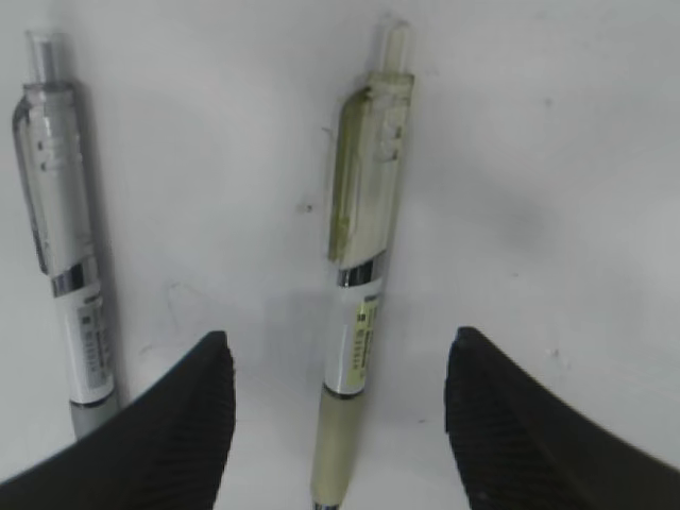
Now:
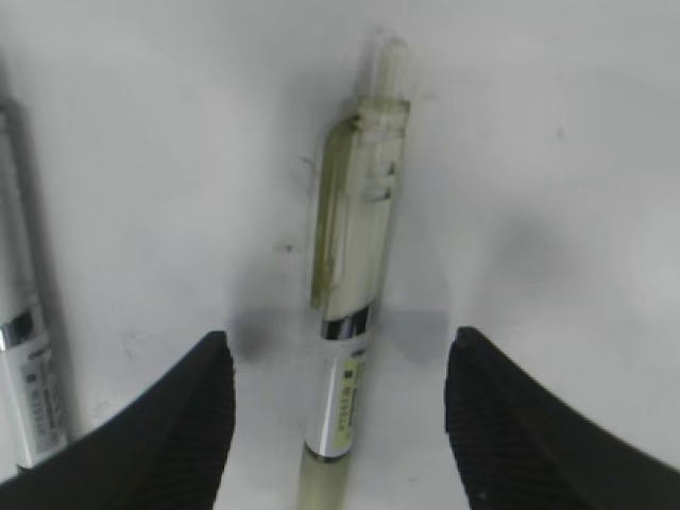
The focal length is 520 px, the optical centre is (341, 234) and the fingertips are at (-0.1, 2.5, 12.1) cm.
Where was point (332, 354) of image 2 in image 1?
[347, 300]
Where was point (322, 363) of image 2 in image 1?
[338, 308]
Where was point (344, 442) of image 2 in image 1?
[359, 381]
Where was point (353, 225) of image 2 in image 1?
[365, 184]
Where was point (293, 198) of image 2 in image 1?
[313, 163]
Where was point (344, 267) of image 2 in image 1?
[357, 221]
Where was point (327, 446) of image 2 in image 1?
[343, 384]
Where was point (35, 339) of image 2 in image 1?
[90, 286]
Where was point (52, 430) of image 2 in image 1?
[101, 369]
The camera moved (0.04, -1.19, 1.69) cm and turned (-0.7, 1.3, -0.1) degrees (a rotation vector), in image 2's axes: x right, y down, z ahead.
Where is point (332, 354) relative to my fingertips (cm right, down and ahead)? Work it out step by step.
Match in image 1: (347, 300)
Lens distortion: small
Without the rotation = (347, 300) rotated by (0.7, -1.3, 0.1) degrees = (335, 294)
Shift in y = 294 - 354 = -60 px
Pixels from centre = 294 - 234 = 60 px
Depth = (focal length · move down - pixels from centre · move ahead) / shift = (520 · (-1.19) - 60 · 1.69) / (-60) = (-618.8 - 101.4) / (-60) = -720.2 / (-60) = 12.0 cm
Right of the camera = (x - centre x) · depth / focal length = (332 - 341) · 12.0 / 520 = -0.2 cm
Down from the camera = (y - centre y) · depth / focal length = (354 - 234) · 12.0 / 520 = 2.8 cm
Offset = (right, down, depth) - fingertips = (-0.2, 2.8, 12.0) - (-0.1, 2.5, 12.1) = (-0.1, 0.3, -0.1) cm
Would closing now pinch that exact spot? yes
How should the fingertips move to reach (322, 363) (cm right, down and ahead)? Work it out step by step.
Match in image 1: (338, 308)
Lens distortion: small
Without the rotation = (338, 308) rotated by (0.7, -1.3, 0.1) degrees = (326, 302)
Shift in y = 302 - 363 = -61 px
Pixels from centre = 302 - 234 = 68 px
Depth = (focal length · move down - pixels from centre · move ahead) / shift = (520 · (-1.19) - 68 · 1.69) / (-61) = (-618.8 - 114.92) / (-61) = -733.72 / (-61) = 12.0 cm
Right of the camera = (x - centre x) · depth / focal length = (322 - 341) · 12.0 / 520 = -0.4 cm
Down from the camera = (y - centre y) · depth / focal length = (363 - 234) · 12.0 / 520 = 3.0 cm
Offset = (right, down, depth) - fingertips = (-0.4, 3.0, 12.0) - (-0.1, 2.5, 12.1) = (-0.3, 0.5, -0.1) cm
Would closing now pinch that exact spot? yes
